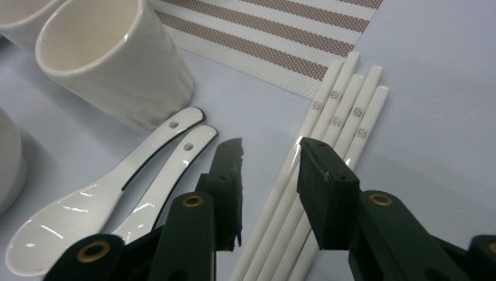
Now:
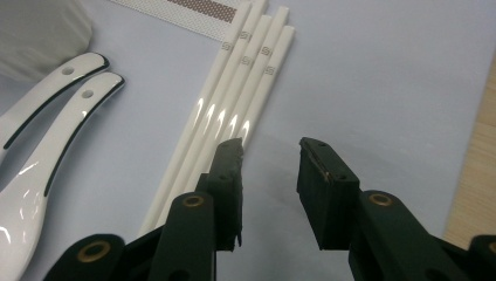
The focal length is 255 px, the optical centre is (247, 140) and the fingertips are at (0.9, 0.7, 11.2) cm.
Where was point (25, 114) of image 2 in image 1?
[140, 160]
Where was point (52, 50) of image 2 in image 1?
[163, 107]
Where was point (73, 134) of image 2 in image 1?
[176, 181]
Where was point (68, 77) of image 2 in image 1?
[173, 131]
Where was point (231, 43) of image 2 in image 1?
[321, 103]
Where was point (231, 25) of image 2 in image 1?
[320, 83]
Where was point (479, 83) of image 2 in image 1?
out of view
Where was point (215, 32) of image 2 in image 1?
[305, 89]
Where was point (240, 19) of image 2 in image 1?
[331, 78]
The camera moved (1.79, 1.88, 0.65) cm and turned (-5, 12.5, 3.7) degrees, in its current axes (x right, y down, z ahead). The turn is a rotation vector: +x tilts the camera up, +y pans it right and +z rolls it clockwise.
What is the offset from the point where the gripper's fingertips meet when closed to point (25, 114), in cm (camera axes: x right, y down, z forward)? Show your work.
Match in image 1: (140, 160)
Lens distortion: small
Without the rotation = (140, 160) rotated by (5, -12.5, -3.7) degrees = (68, 148)
Parallax in x = 68 − 25 = 43 px
Pixels from centre = 68 − 247 = -179 px
Depth = (focal length × move right − pixels from centre × move ahead) ÷ parallax = (255 × 1.79 − (-179) × 0.65) ÷ 43 = (456.45 − (-116.35)) ÷ 43 = 572.8 ÷ 43 = 13.3 cm
Right of the camera = (x − centre x) × depth ÷ focal length = (25 − 247) × 13.3 ÷ 255 = -11.6 cm
Down from the camera = (y − centre y) × depth ÷ focal length = (114 − 140) × 13.3 ÷ 255 = -1.4 cm
Offset = (right, down, depth) − fingertips = (-11.6, -1.4, 13.3) − (0.9, 0.7, 11.2) = (-12.5, -2.1, 2.1) cm
Is that point where the fingertips would close? no
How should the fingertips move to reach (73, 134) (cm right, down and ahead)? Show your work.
Match in image 1: (176, 181)
Lens distortion: small
Without the rotation = (176, 181) rotated by (5, -12.5, -3.7) degrees = (115, 168)
Parallax in x = 115 − 73 = 42 px
Pixels from centre = 115 − 247 = -132 px
Depth = (focal length × move right − pixels from centre × move ahead) ÷ parallax = (255 × 1.79 − (-132) × 0.65) ÷ 42 = (456.45 − (-85.8)) ÷ 42 = 542.25 ÷ 42 = 12.9 cm
Right of the camera = (x − centre x) × depth ÷ focal length = (73 − 247) × 12.9 ÷ 255 = -8.8 cm
Down from the camera = (y − centre y) × depth ÷ focal length = (134 − 140) × 12.9 ÷ 255 = -0.3 cm
Offset = (right, down, depth) − fingertips = (-8.8, -0.3, 12.9) − (0.9, 0.7, 11.2) = (-9.7, -1.0, 1.7) cm
Is that point where the fingertips would close? no
